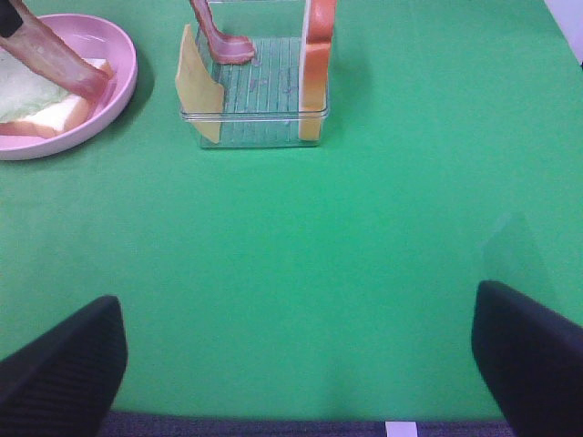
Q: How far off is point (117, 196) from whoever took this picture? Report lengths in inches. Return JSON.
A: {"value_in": 15.8}
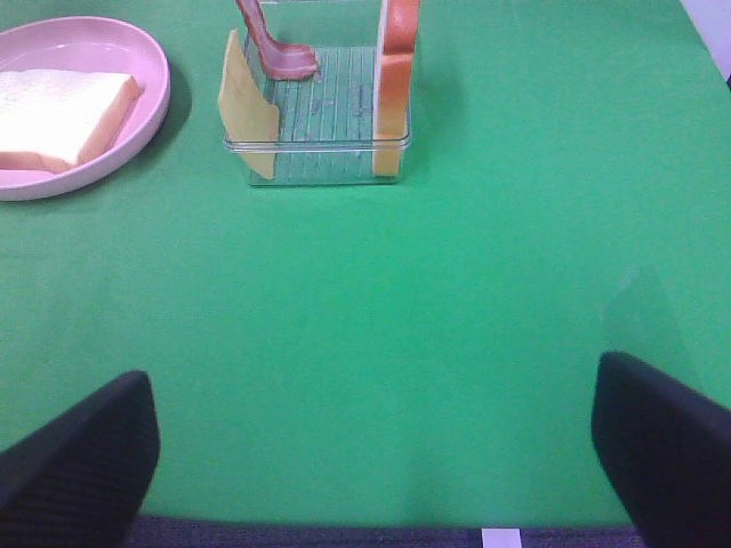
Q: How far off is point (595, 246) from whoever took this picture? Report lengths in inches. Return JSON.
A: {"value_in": 15.2}
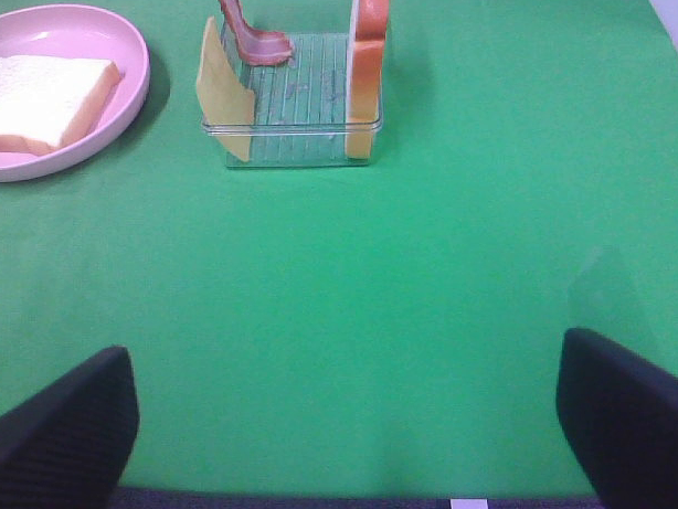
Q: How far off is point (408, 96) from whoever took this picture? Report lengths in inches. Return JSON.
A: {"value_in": 18.1}
